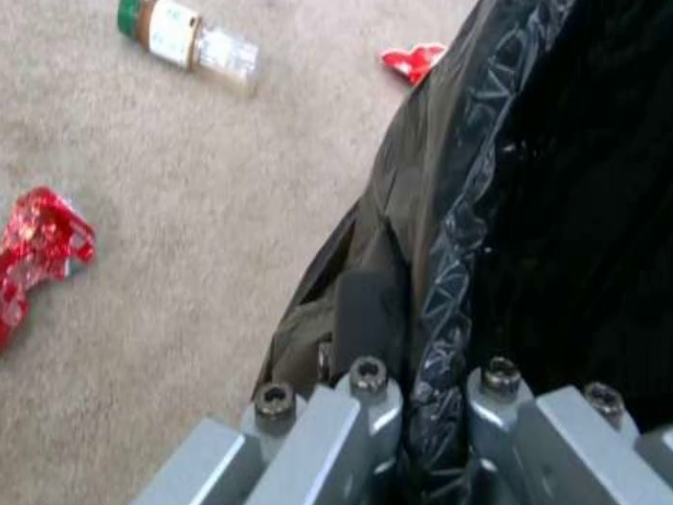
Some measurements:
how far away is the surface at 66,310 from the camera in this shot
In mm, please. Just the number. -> 417
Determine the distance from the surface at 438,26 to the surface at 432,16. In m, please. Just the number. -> 0.020
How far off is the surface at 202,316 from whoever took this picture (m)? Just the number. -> 0.456
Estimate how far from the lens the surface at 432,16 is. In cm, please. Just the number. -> 90.8
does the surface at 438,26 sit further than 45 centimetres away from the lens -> yes
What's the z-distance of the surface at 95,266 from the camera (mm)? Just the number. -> 444
